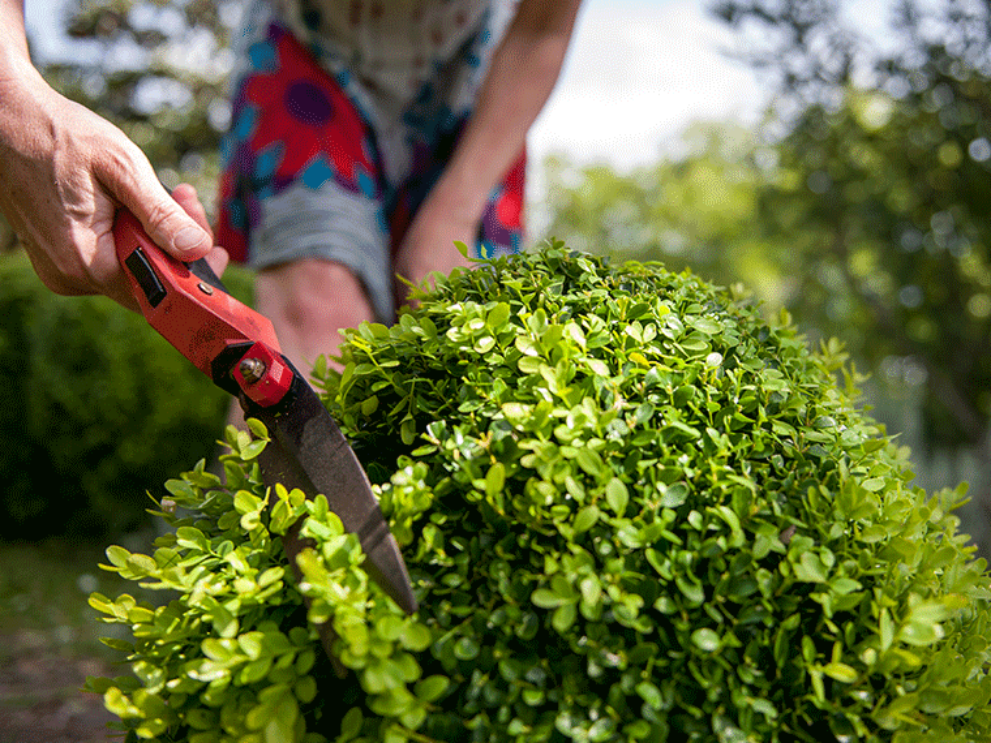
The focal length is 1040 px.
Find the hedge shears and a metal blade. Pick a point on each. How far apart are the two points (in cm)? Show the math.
Hedge shears: pixel (262, 393), depth ≈ 58.7 cm
Metal blade: pixel (334, 479), depth ≈ 56.2 cm
Gap in the image plane ≈ 6.4 cm
Depth gap = 58.7 − 56.2 = 2.5 cm
Total distance = √(gap in the image plane² + depth gap²) = √(6.4² + 2.5²) = 6.9 cm
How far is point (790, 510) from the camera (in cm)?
53.7
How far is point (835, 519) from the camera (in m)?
0.542
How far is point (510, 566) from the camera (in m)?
0.528
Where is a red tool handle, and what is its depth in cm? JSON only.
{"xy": [202, 317], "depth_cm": 61.0}
